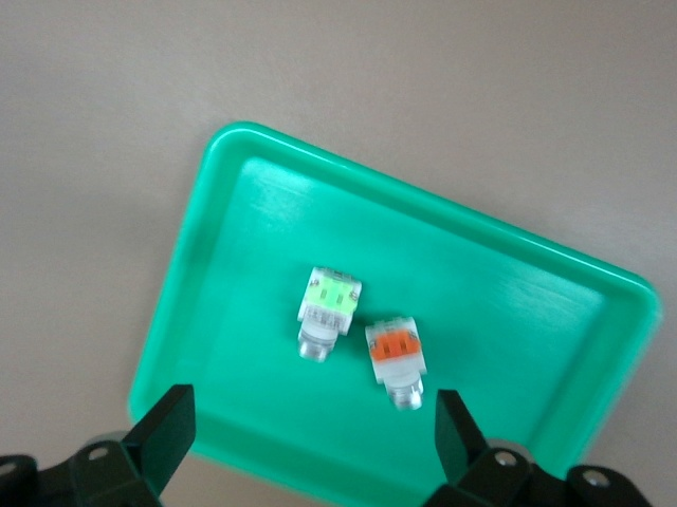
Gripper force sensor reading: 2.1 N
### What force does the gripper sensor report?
2.1 N

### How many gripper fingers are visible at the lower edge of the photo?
Two gripper fingers

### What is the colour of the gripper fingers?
The gripper fingers are black.

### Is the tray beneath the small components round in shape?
No, the tray is rectangular with rounded corners.

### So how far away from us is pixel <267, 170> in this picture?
29.8cm

